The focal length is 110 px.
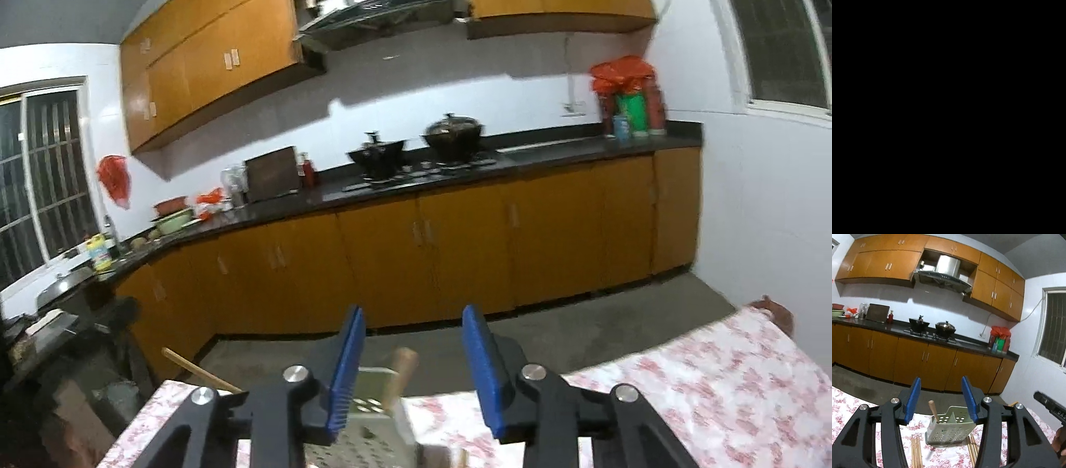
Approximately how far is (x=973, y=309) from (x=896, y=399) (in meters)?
2.100

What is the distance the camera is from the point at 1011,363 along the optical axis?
174.5 centimetres

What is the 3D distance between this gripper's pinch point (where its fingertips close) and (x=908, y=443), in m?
0.301

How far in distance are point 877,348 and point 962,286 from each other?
1483 mm

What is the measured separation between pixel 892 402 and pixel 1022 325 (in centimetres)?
227.3

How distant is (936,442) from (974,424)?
136 millimetres

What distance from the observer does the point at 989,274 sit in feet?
4.767

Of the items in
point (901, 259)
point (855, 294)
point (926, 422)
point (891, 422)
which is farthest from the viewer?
point (855, 294)

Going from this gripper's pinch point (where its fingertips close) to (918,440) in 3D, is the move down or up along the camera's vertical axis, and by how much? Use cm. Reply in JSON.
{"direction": "down", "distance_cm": 25.8}

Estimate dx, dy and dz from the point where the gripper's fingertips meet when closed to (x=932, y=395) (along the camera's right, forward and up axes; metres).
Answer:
(-0.226, 1.365, -0.603)

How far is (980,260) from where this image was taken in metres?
1.351

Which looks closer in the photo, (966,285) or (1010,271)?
(966,285)

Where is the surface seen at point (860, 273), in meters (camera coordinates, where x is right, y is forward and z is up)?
(-1.368, 1.000, 1.245)

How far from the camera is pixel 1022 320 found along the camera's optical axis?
173.6cm

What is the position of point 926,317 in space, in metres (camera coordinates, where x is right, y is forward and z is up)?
(-0.373, 1.805, 0.572)

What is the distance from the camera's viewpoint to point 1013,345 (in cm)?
191.7

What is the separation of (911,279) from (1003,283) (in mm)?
1557

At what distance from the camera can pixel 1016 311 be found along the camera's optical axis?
1738 mm

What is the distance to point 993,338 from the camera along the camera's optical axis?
2027 millimetres

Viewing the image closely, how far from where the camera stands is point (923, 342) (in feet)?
4.395

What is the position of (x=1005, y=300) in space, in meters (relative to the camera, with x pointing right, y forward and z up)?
(1.000, 1.628, 0.885)

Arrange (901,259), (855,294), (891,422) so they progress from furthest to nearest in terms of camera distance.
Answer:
(855,294) → (901,259) → (891,422)

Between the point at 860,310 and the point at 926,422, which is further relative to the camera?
the point at 860,310

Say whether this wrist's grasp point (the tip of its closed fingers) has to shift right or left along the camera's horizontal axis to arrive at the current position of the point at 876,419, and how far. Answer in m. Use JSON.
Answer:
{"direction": "left", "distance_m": 0.043}

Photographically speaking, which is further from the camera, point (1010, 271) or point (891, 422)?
point (1010, 271)

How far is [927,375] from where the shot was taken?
147.8 cm

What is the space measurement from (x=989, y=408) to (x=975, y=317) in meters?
2.087
